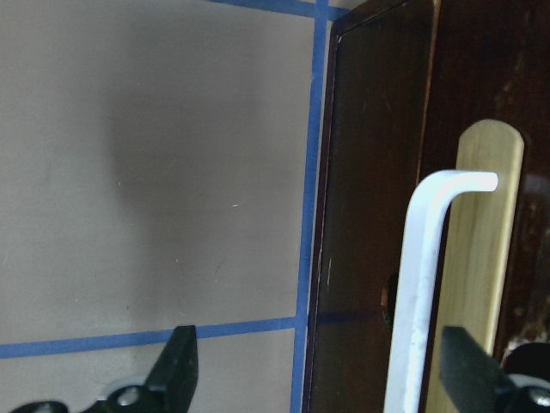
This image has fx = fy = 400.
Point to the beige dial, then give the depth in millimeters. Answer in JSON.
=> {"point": null, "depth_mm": null}
